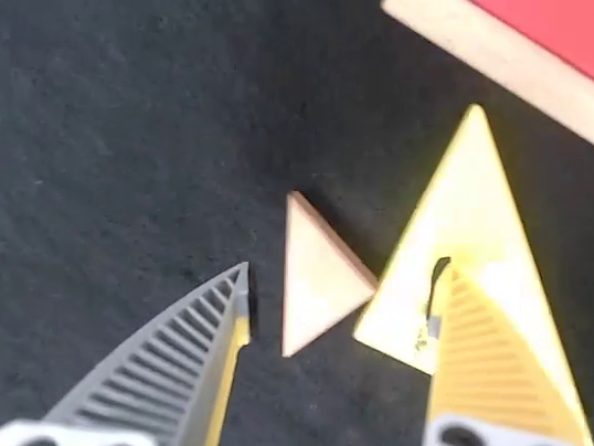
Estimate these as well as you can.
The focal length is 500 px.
Q1. Need depth of the spot at pixel column 345, row 104 from the camera.
A1. 13 centimeters

Q2. Need depth of the spot at pixel column 392, row 386 from the camera.
A2. 15 centimeters

Q3. Need depth of the spot at pixel column 529, row 322 from the camera.
A3. 13 centimeters

Q4. Need depth of the spot at pixel column 462, row 155 from the camera.
A4. 13 centimeters

Q5. Need depth of the spot at pixel column 441, row 180 from the camera.
A5. 13 centimeters

Q6. Need depth of the spot at pixel column 126, row 247 from the camera.
A6. 15 centimeters

Q7. How far does the spot at pixel column 14, row 367 lie from the point of view of this shot?
A7. 18 centimeters

Q8. how far apart the spot at pixel column 345, row 104 and the spot at pixel column 529, row 322
A8. 7 centimeters

